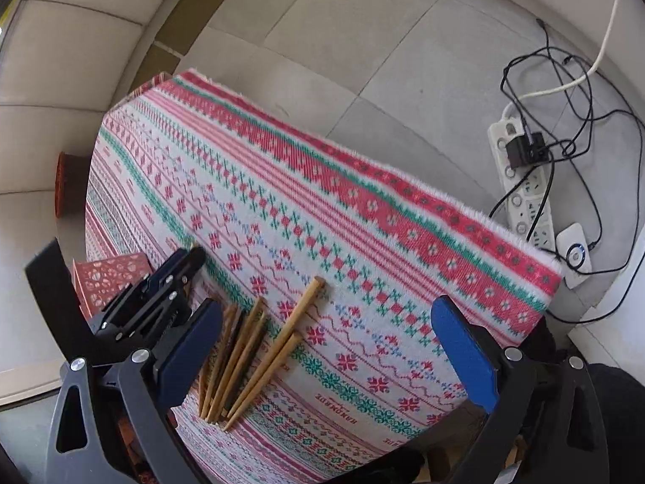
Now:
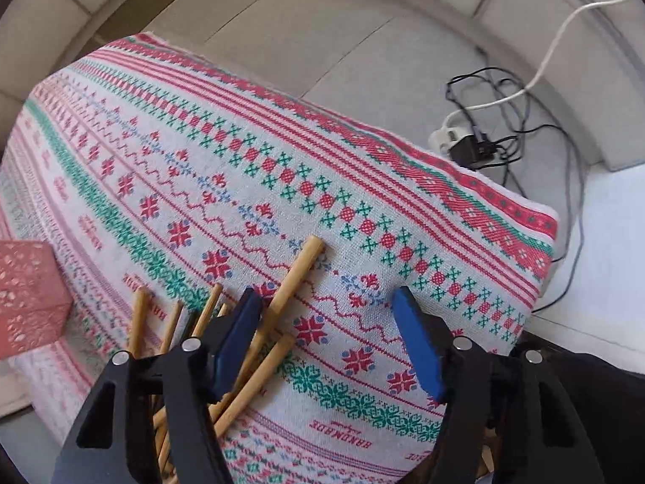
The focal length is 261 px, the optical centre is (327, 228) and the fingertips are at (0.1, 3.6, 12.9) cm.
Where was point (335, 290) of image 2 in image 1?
[331, 313]
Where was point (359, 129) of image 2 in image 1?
[362, 178]
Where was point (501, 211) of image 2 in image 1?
[494, 259]
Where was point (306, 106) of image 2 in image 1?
[319, 159]
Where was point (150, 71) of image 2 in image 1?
[197, 126]
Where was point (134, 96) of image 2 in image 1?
[189, 149]
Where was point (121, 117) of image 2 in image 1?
[183, 166]
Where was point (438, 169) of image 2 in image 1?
[432, 216]
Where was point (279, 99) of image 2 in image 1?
[293, 158]
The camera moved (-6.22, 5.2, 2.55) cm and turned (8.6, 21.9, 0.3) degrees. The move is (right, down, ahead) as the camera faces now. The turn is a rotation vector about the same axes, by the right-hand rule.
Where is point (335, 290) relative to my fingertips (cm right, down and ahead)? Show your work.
Same point in image 1: (331, 313)
Lens distortion: small
With the camera's turn undone = (331, 313) rotated by (-8.6, -21.9, -0.3) degrees = (224, 368)
Disparity in x = 224 - 335 = -111 px
Pixels from centre = 224 - 327 = -103 px
Depth = (focal length × move right - pixels from centre × move ahead) / disparity = (261 × (-6.22) - (-103) × 2.55) / (-111) = (-1623.42 - (-262.65)) / (-111) = -1360.77 / (-111) = 12.3 cm
Right of the camera = (x - centre x) × depth / focal length = (335 - 327) × 12.3 / 261 = 0.4 cm
Down from the camera = (y - centre y) × depth / focal length = (290 - 228) × 12.3 / 261 = 2.9 cm
Offset = (right, down, depth) - fingertips = (0.4, 2.9, 12.3) - (0.1, 3.6, 12.9) = (0.3, -0.7, -0.6) cm
Between the fingers? yes
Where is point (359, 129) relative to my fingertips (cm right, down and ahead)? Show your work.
Same point in image 1: (362, 178)
Lens distortion: small
With the camera's turn undone = (362, 178) rotated by (-8.6, -21.9, -0.3) degrees = (261, 218)
Disparity in x = 261 - 359 = -98 px
Pixels from centre = 261 - 327 = -66 px
Depth = (focal length × move right - pixels from centre × move ahead) / disparity = (261 × (-6.22) - (-66) × 2.55) / (-98) = (-1623.42 - (-168.3)) / (-98) = -1455.12 / (-98) = 14.8 cm
Right of the camera ≈ 1.9 cm
Down from the camera ≈ -5.9 cm
Offset = (right, down, depth) - fingertips = (1.9, -5.9, 14.8) - (0.1, 3.6, 12.9) = (1.8, -9.5, 1.9) cm
Between the fingers? no
